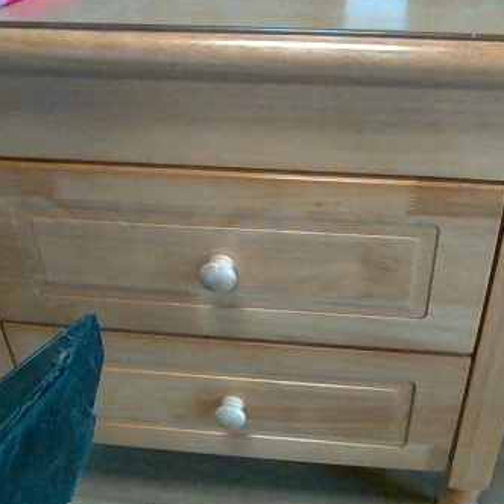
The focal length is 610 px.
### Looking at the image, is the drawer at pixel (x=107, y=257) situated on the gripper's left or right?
left

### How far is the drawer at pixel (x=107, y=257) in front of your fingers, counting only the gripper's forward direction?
281 mm

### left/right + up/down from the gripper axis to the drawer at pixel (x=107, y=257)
left 142 mm, down 190 mm

